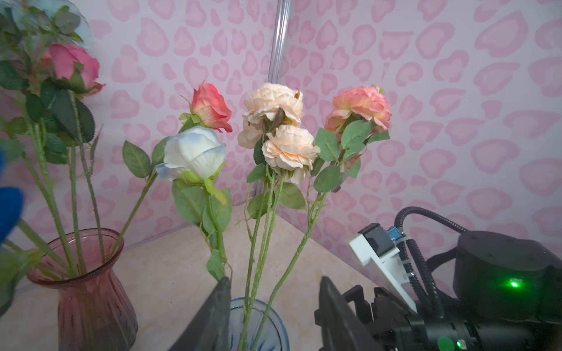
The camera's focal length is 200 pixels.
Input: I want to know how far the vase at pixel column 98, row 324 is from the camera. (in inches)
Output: It's about 11.9 inches away.
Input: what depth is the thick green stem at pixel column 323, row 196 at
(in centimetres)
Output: 25.1 centimetres from the camera.
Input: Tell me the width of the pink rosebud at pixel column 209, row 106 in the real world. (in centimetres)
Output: About 4.7 centimetres, judging by the image.
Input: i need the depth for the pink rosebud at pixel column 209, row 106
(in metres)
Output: Depth: 0.301 metres.
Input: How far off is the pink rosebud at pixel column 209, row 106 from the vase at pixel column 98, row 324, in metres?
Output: Around 0.357 metres, point to point.
